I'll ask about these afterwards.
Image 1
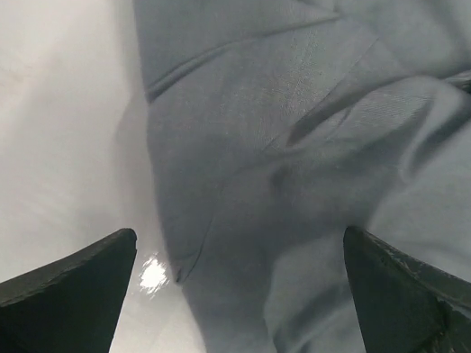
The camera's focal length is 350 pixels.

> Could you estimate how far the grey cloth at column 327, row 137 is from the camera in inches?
7.0
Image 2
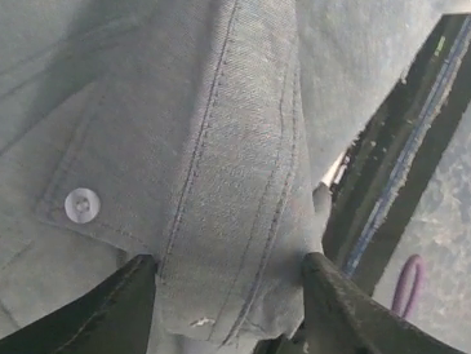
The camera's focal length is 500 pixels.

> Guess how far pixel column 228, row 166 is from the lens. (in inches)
5.4
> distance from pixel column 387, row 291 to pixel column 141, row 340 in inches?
13.7
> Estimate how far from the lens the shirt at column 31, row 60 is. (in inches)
6.1
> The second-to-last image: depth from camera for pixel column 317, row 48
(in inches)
6.8
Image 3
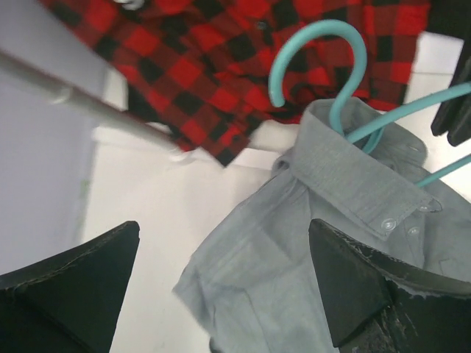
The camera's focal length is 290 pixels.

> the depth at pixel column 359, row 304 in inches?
3.5
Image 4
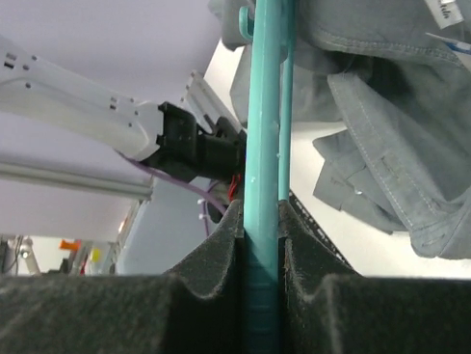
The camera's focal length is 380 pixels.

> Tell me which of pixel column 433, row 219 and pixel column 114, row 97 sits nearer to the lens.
pixel column 433, row 219
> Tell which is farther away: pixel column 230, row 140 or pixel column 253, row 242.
pixel column 230, row 140
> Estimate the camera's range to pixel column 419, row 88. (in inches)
12.1
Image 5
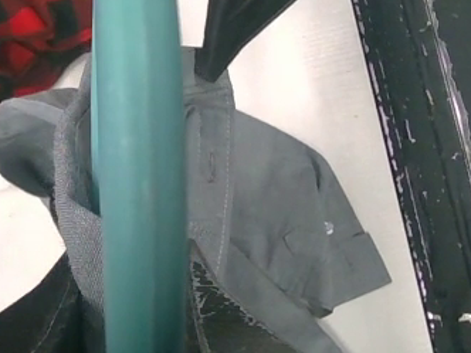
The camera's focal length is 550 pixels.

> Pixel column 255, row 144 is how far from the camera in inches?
19.5
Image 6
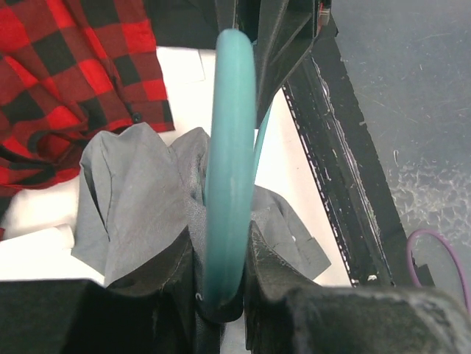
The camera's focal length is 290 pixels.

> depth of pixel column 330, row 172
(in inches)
16.7
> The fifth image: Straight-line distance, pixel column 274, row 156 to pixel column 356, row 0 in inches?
6.4
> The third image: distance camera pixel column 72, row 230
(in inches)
23.2
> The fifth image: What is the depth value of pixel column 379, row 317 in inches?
19.3
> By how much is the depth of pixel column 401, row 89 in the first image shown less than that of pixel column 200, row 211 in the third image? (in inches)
12.2
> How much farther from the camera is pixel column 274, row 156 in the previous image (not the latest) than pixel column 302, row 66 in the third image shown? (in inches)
3.0
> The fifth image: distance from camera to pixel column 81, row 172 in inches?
4.3
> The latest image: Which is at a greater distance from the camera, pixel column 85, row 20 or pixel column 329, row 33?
pixel column 329, row 33
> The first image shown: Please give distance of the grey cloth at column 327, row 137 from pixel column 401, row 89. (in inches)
1.9
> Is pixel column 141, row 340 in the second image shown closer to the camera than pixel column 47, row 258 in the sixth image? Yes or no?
Yes
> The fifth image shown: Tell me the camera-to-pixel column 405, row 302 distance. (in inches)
19.4
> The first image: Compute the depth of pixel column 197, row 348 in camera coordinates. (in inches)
7.4
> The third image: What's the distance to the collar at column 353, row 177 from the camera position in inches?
7.8
